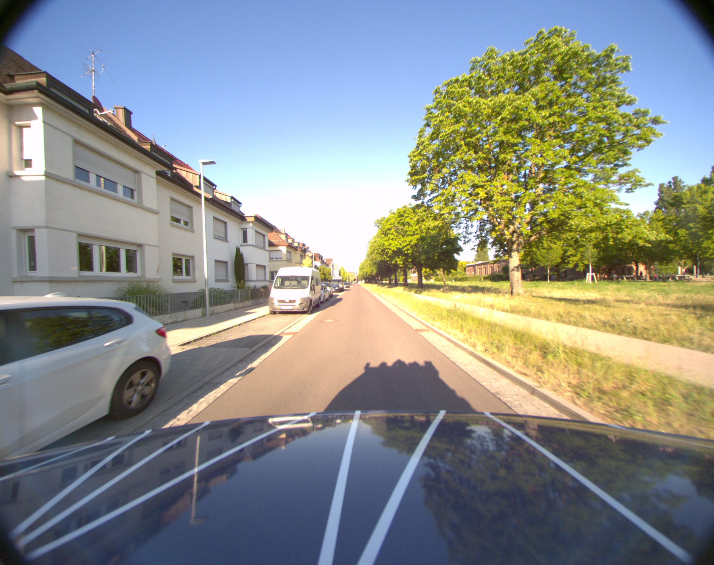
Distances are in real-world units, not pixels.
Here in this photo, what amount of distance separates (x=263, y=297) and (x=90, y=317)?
749 inches

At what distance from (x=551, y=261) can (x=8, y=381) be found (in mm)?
45005

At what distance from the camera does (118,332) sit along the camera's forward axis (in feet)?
9.94

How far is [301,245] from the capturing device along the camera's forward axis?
50561 mm

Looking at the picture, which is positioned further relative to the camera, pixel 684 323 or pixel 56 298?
pixel 56 298

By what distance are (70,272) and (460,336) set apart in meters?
12.2

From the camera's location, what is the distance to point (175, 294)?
1374 cm

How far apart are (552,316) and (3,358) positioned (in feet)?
39.0

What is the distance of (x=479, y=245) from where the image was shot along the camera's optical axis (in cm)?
1756

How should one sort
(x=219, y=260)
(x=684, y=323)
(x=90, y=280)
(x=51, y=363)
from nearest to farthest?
(x=51, y=363), (x=684, y=323), (x=90, y=280), (x=219, y=260)

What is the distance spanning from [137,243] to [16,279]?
11.5 feet

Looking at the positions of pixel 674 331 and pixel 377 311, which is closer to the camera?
pixel 674 331

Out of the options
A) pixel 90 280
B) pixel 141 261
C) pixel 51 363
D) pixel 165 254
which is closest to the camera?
pixel 51 363

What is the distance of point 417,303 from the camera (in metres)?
16.4

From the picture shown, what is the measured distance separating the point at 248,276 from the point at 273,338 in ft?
51.5

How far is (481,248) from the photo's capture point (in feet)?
57.1

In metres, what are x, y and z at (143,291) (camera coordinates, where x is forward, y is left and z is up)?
(9.28, 7.94, -0.22)

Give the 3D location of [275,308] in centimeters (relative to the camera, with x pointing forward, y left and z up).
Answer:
(1170, 386, -107)

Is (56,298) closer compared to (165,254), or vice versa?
(56,298)

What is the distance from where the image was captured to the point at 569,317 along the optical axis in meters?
8.57

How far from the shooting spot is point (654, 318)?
25.5 feet

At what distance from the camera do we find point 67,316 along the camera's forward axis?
2.71 meters

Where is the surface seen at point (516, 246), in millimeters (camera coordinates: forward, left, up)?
(12689, -7991, 1939)
